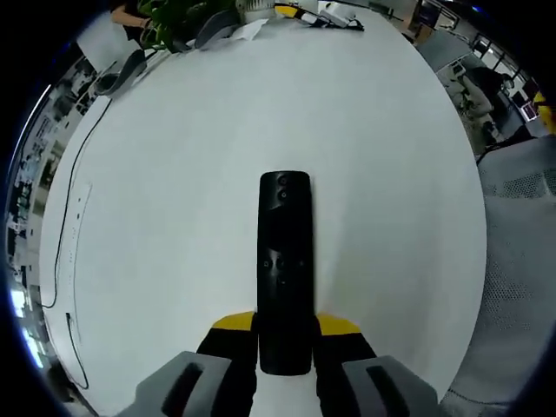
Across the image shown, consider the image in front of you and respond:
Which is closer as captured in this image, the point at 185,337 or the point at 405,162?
the point at 185,337

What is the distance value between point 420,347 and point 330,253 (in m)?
0.131

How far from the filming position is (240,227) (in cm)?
13.4

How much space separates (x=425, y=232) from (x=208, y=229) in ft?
0.602

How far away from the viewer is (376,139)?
149 millimetres

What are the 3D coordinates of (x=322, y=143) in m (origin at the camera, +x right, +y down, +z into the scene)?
(0.031, -0.070, 0.148)

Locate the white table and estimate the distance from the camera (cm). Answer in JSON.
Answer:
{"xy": [175, 174], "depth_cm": 14.8}

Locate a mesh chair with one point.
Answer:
[521, 226]

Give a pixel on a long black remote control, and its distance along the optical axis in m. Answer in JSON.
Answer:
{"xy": [284, 261], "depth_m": 0.111}

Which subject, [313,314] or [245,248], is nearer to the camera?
[313,314]

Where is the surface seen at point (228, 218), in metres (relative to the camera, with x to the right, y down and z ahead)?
(-0.046, -0.004, 0.136)

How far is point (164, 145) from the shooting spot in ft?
0.517

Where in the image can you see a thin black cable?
[60, 240]

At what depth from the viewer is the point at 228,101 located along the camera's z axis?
167mm

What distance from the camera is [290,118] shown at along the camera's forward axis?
15.6cm

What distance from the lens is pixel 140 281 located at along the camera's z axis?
0.126m

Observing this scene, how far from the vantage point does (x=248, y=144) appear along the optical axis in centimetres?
15.0

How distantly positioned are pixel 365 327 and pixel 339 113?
0.642 feet

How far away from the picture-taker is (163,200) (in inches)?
5.61

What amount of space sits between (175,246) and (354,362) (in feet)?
0.487

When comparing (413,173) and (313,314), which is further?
(413,173)
